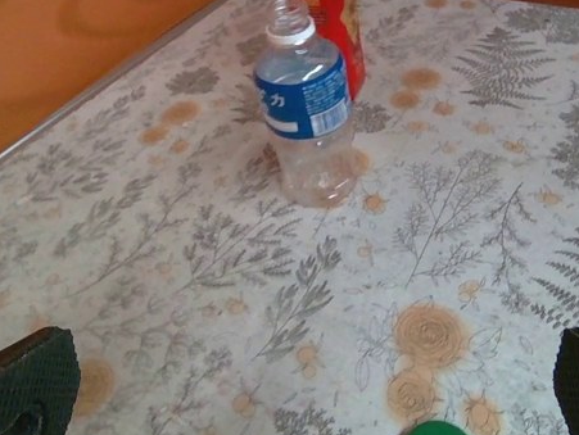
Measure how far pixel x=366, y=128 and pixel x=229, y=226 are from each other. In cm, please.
It's about 16.0 cm.
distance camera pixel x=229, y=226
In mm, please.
It's about 403 mm away.
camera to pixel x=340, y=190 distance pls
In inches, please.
Approximately 15.7 in.
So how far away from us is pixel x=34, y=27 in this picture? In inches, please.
About 21.2 in.
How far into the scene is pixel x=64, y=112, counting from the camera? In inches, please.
The camera is 22.8 in from pixel x=64, y=112.
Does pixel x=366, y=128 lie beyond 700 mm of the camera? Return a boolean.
False
